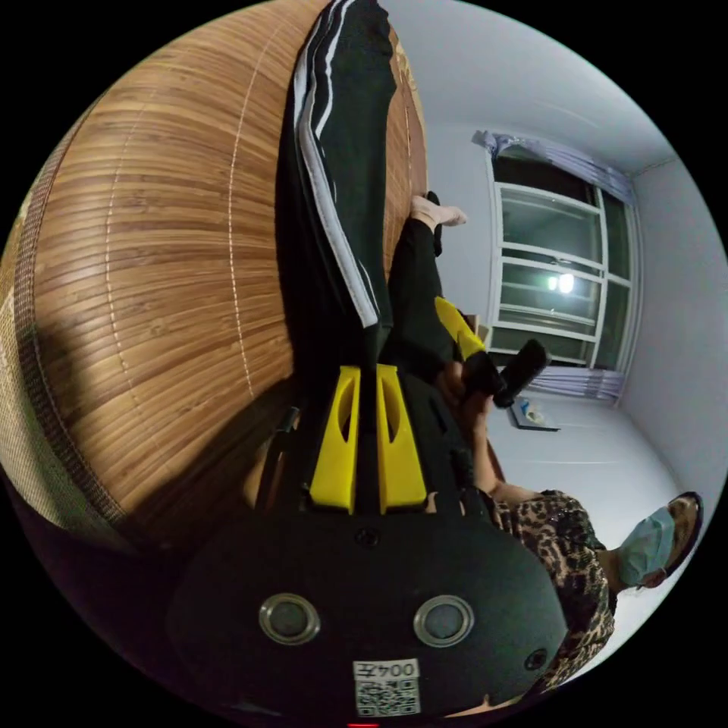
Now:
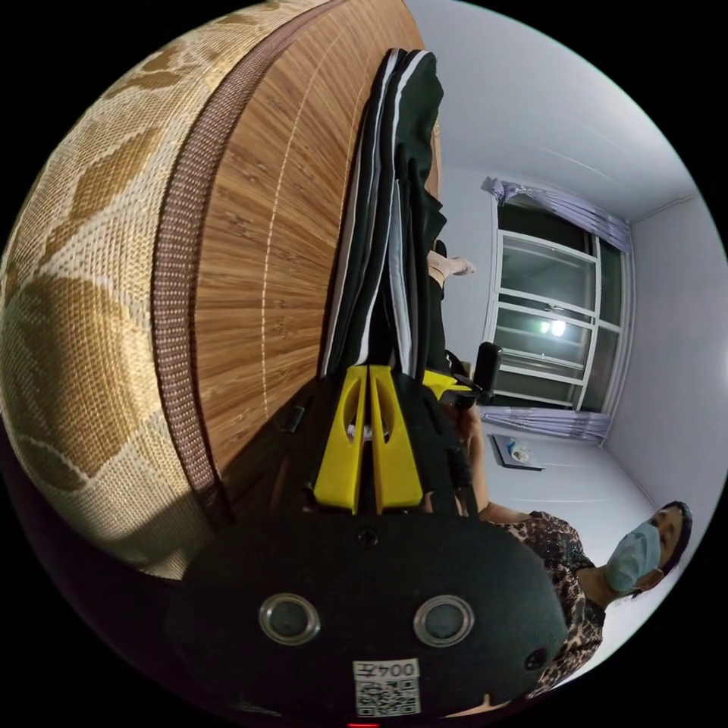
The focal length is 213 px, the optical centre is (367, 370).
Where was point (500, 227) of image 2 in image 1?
[497, 179]
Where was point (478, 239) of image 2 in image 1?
[474, 193]
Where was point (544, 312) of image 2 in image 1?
[551, 266]
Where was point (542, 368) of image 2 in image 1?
[552, 325]
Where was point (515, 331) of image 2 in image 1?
[522, 286]
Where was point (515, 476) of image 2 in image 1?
[530, 438]
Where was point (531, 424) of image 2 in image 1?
[545, 383]
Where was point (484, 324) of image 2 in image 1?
[489, 281]
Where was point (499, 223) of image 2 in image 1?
[494, 176]
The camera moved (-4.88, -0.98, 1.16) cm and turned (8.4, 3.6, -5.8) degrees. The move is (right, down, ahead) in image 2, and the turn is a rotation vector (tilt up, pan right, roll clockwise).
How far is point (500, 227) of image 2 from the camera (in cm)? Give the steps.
In image 1: (497, 179)
Lens distortion: too large to triangulate
Depth ≈ 196.4 cm
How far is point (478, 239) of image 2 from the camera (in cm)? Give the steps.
In image 1: (474, 193)
Lens distortion: too large to triangulate
Depth ≈ 198.9 cm
